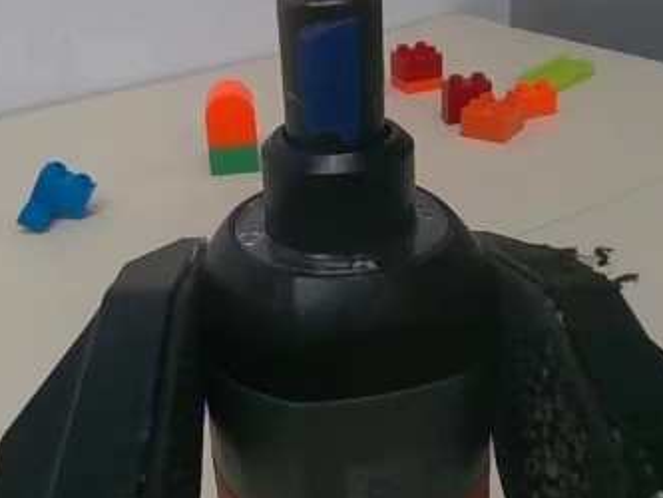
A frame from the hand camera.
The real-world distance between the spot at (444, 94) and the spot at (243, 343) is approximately 49.0cm.
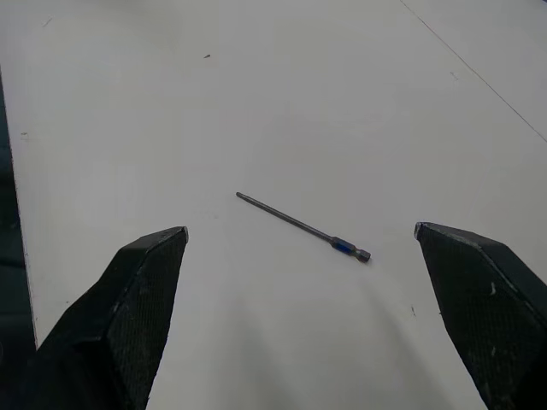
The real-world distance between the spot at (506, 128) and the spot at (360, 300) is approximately 22.4cm.
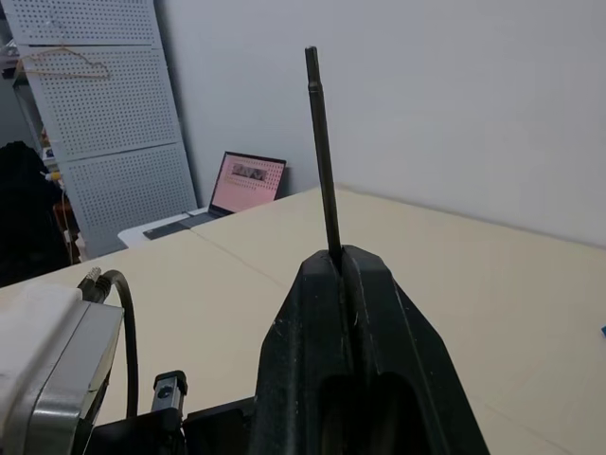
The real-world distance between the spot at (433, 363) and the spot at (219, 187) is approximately 117.9cm.
